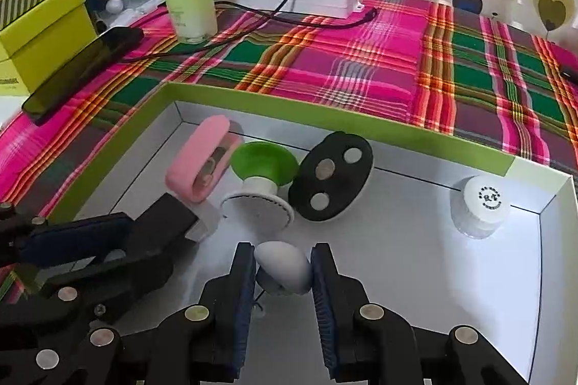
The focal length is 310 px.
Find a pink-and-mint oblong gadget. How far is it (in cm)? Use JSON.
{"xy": [201, 162], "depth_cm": 15.3}
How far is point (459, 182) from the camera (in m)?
0.143
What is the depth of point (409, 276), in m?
0.127
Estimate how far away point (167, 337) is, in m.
0.067
